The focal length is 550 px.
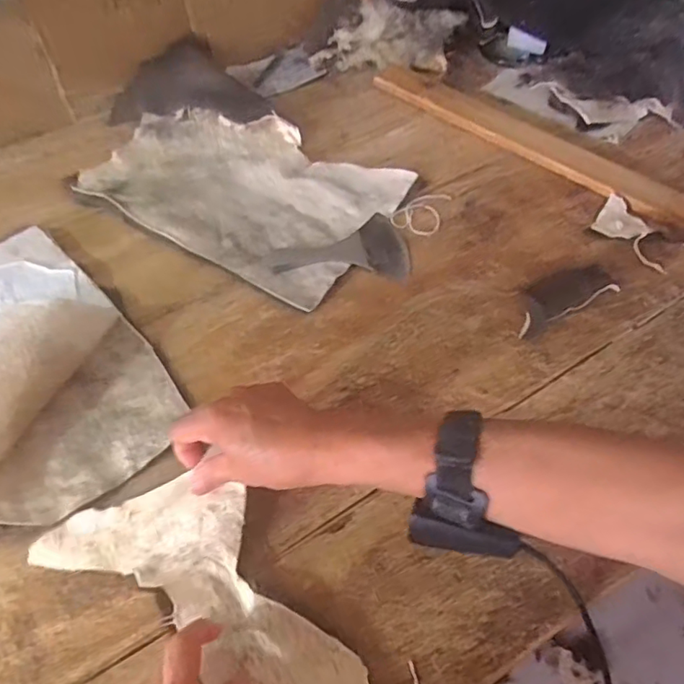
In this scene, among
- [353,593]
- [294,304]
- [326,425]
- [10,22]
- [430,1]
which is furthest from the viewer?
[430,1]

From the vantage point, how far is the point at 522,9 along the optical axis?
0.79 metres

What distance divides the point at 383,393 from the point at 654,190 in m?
0.40

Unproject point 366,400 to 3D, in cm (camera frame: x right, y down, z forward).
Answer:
(2.1, 5.2, 47.0)

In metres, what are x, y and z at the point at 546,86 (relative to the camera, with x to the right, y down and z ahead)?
(0.256, -0.314, 0.712)

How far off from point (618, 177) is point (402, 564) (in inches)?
19.69

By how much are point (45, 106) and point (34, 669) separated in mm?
643

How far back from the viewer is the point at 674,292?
0.55 metres

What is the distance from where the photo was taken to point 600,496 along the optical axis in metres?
0.27

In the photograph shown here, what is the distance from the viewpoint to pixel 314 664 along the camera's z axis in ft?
1.11

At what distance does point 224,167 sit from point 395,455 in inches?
18.36

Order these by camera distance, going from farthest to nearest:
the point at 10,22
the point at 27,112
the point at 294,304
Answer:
the point at 27,112
the point at 10,22
the point at 294,304

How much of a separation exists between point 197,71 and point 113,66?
0.335 feet

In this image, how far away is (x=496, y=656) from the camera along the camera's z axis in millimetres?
349

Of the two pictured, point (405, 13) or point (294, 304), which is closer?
point (294, 304)

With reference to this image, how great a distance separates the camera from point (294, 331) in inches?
20.40

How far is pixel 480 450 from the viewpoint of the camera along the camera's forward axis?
299 millimetres

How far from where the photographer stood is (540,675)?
1.19m

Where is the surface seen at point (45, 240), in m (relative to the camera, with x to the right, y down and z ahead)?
(-0.307, -0.103, 0.585)

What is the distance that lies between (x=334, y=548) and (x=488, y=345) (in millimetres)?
231

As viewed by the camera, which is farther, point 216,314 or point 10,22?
point 10,22

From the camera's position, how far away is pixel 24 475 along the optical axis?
0.42 metres

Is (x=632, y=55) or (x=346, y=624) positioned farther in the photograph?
(x=632, y=55)
